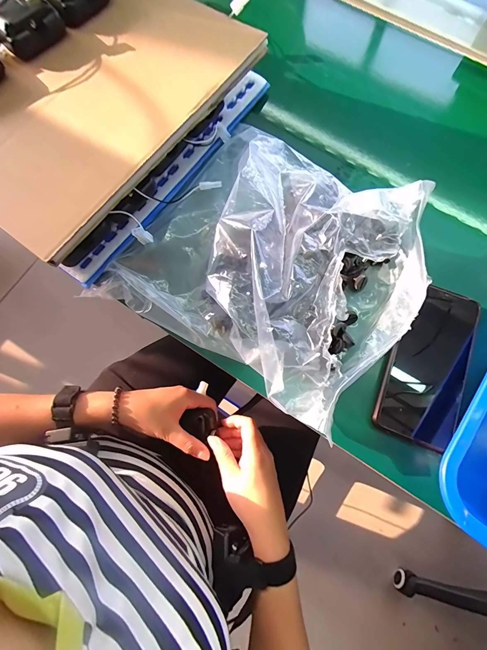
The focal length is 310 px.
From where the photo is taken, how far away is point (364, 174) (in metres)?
0.383

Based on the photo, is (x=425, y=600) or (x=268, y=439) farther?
(x=425, y=600)

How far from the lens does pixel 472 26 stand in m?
0.484

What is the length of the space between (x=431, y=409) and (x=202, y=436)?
0.894ft

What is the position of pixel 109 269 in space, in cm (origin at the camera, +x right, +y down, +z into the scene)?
(-14.2, -5.9, 32.6)

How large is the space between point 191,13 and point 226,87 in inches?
4.03

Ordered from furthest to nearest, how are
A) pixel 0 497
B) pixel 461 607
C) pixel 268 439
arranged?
pixel 461 607 > pixel 268 439 > pixel 0 497

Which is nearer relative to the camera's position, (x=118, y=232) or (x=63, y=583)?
(x=63, y=583)

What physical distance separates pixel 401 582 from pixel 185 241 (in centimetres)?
112.6

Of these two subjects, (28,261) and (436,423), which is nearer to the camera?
(436,423)

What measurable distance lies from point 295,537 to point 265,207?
100.6 cm

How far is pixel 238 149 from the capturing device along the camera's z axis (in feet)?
1.143

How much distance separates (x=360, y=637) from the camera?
2.944ft

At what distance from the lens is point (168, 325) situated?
327 millimetres

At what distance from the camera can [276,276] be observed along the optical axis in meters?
0.261

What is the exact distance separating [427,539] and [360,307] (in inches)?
39.18

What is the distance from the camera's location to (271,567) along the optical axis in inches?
12.35

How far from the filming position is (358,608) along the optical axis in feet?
2.987

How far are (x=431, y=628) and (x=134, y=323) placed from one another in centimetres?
173.7

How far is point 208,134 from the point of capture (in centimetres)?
38.2

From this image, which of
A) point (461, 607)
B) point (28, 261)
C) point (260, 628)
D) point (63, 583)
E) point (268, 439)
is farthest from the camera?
point (28, 261)

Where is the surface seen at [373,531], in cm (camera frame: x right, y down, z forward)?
(40.5, 64.1, 95.6)

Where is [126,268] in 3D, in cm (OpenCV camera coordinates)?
(-12.3, -5.9, 32.3)
